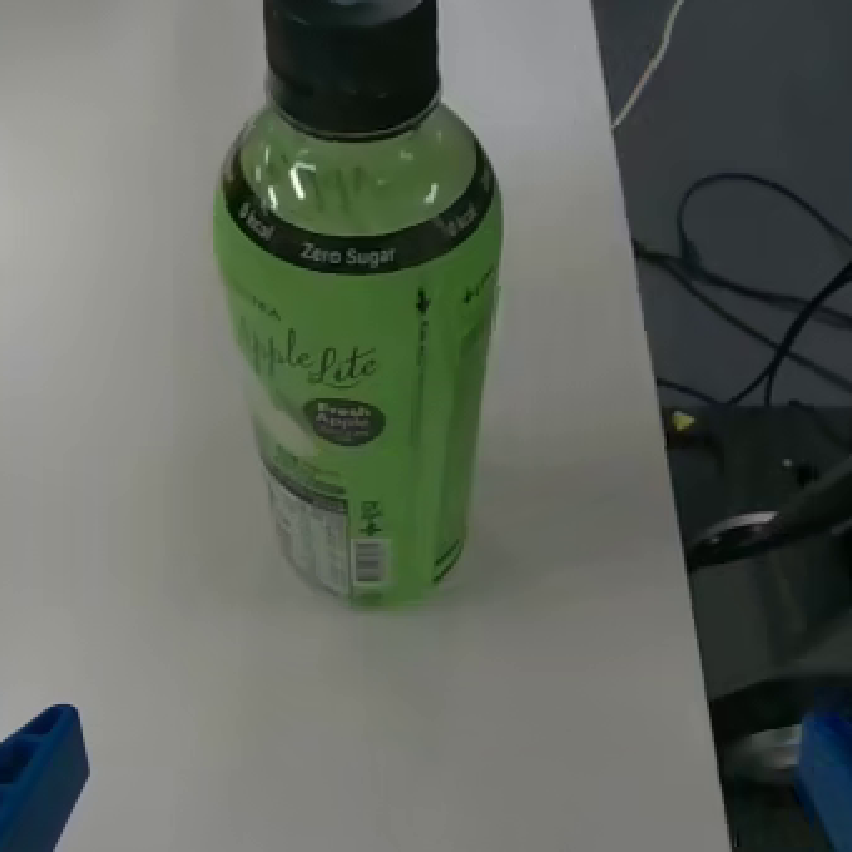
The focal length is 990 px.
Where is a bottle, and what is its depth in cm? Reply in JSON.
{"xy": [354, 249], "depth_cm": 19.1}
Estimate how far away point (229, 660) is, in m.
0.319
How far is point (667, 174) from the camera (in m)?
1.569
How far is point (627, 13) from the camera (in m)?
1.787
